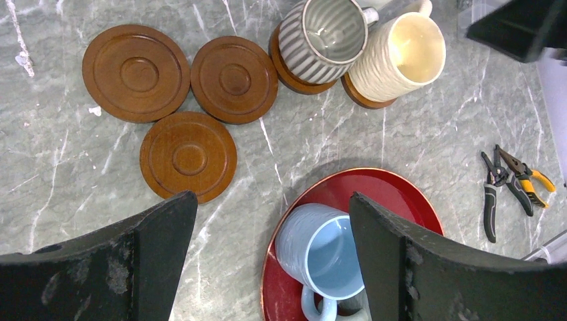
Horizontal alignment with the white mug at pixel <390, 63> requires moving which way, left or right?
Looks like right.
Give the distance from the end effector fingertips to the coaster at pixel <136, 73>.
roughly 262 mm
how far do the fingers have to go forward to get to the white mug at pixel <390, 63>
226 mm along the approach axis.
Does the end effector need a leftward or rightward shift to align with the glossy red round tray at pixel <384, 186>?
From what I can see, right.
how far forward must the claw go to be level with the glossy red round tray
It's 167 mm.
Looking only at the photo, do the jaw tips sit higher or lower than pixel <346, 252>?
In the photo, the jaw tips appear higher than pixel <346, 252>.
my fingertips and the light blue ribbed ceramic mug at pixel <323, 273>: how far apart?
It's 246 mm.
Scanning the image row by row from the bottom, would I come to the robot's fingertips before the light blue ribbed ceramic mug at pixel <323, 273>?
No.
